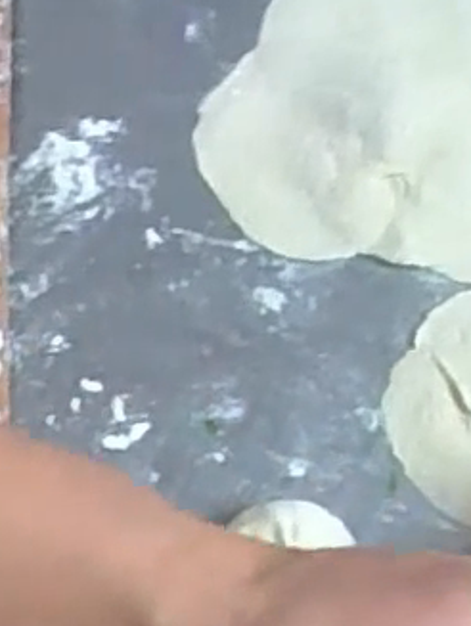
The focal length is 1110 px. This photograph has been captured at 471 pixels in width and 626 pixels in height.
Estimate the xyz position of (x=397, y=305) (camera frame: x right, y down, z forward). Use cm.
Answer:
(7.8, -0.4, 54.6)

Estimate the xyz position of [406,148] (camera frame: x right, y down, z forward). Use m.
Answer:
(0.084, -0.081, 0.554)

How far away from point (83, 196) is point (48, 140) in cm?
3.6

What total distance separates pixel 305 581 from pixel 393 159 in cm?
33.7

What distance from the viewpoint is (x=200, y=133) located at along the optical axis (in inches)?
22.65

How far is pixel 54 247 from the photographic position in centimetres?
55.8

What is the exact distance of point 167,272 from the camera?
554 mm

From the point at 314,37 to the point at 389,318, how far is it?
0.507 ft

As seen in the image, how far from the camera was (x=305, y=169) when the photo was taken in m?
0.557

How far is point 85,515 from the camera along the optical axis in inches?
9.93

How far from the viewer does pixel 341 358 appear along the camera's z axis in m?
0.540

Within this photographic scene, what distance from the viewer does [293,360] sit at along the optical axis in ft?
1.774

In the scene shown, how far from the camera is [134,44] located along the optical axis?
595mm

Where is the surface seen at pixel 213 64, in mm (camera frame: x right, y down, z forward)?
(-12, -132, 588)

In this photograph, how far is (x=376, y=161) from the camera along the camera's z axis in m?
0.551
